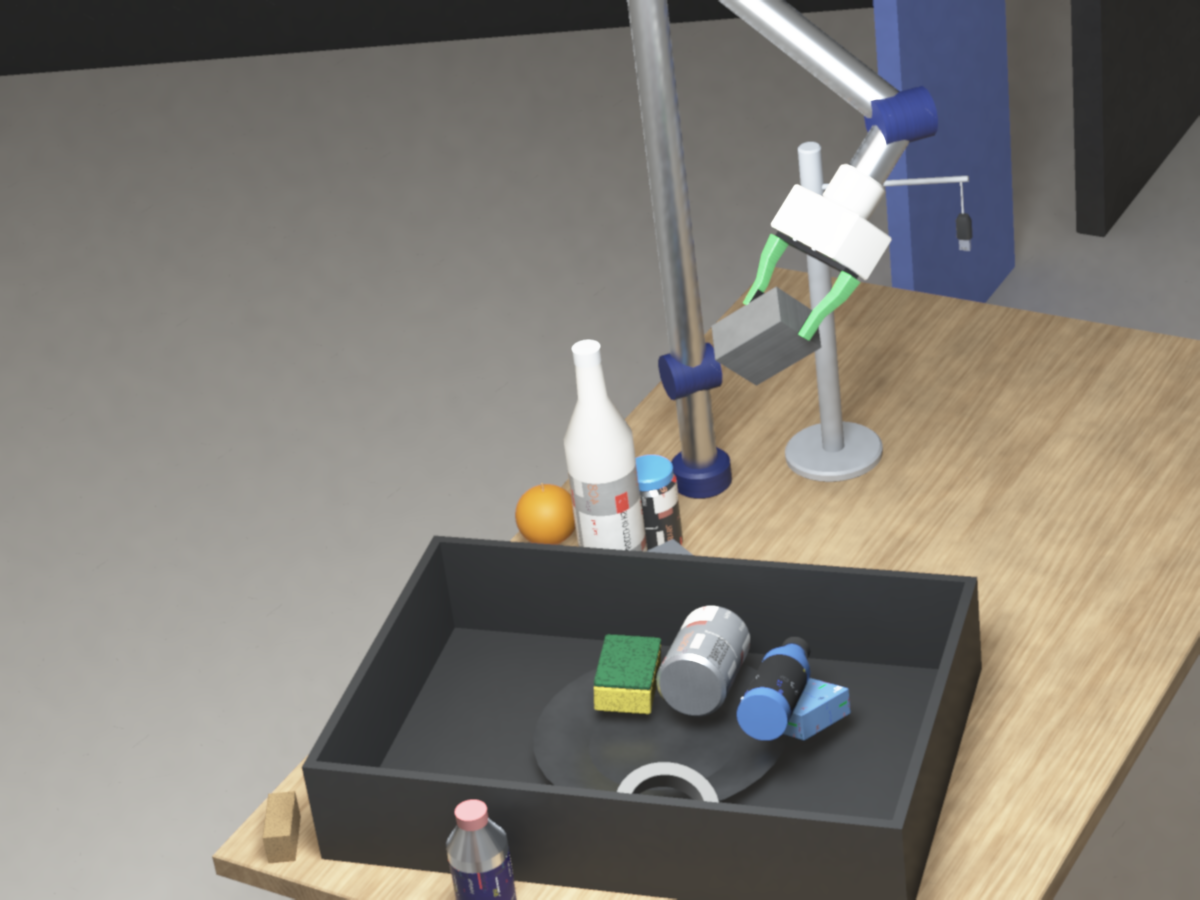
[INFO] depth reading for the box at 281,827: 2.8 metres
[INFO] the surface at 302,747 z distance from camera: 4.1 metres
[INFO] the sponge at 627,674 observed depth: 3.0 metres
[INFO] farther target (the surface at 134,541, the block at 764,337): the surface at 134,541
[INFO] the surface at 357,839 camera range: 2.8 metres
[INFO] the can at 703,661 distance from viewpoint: 2.9 metres
